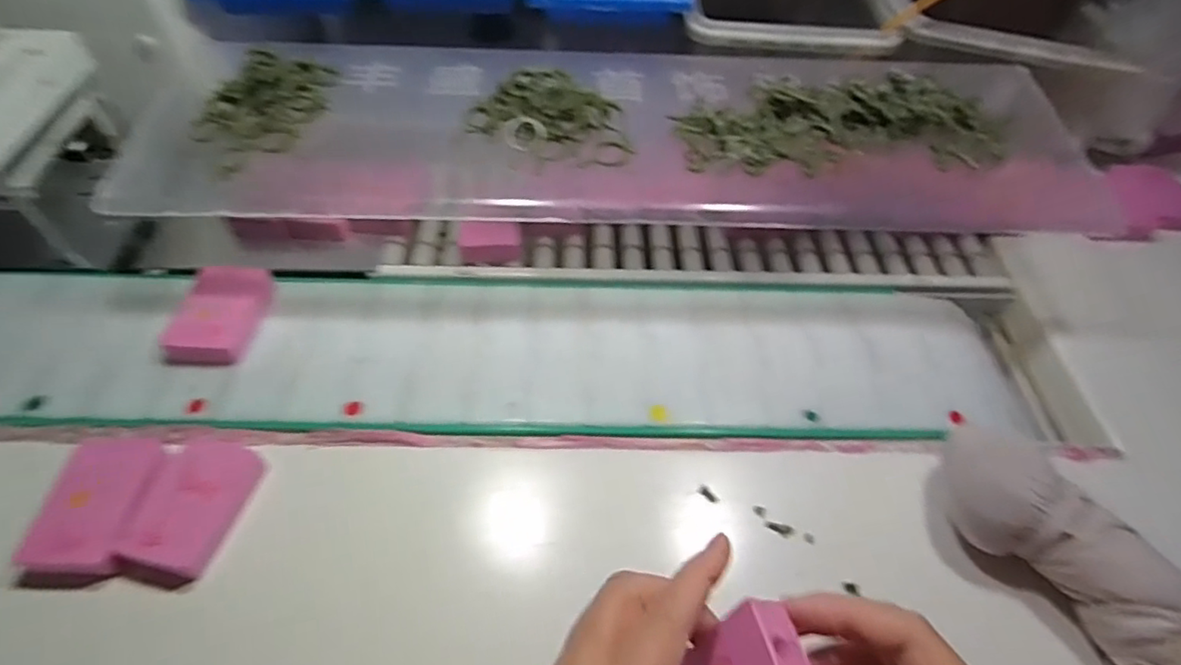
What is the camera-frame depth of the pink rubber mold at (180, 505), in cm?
32.8
